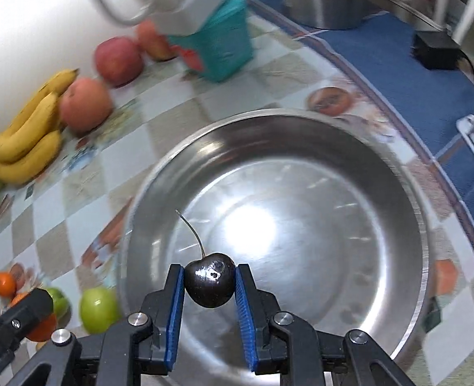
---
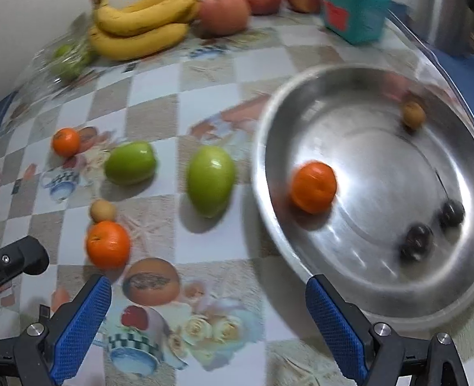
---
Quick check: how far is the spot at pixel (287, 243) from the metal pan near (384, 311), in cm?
8.4 cm
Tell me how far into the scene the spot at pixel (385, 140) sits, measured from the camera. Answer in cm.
20.9 cm
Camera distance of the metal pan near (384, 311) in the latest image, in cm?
13.3 cm
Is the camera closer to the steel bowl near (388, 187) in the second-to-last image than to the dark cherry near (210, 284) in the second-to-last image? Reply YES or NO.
NO
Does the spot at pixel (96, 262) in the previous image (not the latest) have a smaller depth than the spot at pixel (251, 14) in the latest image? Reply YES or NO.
YES
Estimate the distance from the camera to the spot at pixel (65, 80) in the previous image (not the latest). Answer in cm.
27.7 cm
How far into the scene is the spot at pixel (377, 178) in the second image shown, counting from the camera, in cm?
19.5 cm
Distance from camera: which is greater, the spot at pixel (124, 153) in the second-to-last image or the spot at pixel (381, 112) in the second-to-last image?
The spot at pixel (124, 153) in the second-to-last image
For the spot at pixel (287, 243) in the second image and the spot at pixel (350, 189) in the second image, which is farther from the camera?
The spot at pixel (350, 189) in the second image
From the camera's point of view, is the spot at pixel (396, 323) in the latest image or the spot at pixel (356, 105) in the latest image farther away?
The spot at pixel (356, 105) in the latest image
